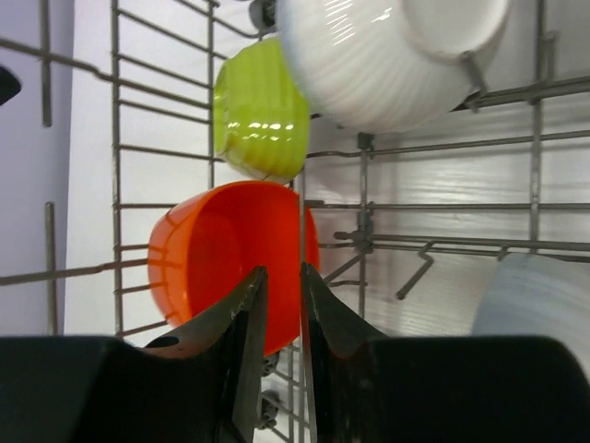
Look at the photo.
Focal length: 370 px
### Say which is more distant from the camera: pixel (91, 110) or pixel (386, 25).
pixel (91, 110)

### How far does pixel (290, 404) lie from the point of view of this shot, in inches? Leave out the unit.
13.5

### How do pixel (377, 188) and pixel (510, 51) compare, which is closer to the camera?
pixel (510, 51)

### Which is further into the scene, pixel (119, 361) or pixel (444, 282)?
pixel (444, 282)

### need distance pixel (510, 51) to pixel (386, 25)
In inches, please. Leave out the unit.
5.2

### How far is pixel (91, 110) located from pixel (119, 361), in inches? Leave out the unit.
26.9

